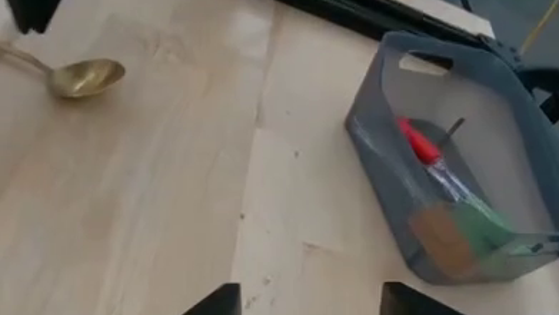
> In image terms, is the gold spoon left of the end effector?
Yes.
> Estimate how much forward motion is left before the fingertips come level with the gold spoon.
235 mm.
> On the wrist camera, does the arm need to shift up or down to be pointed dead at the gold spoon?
Up.
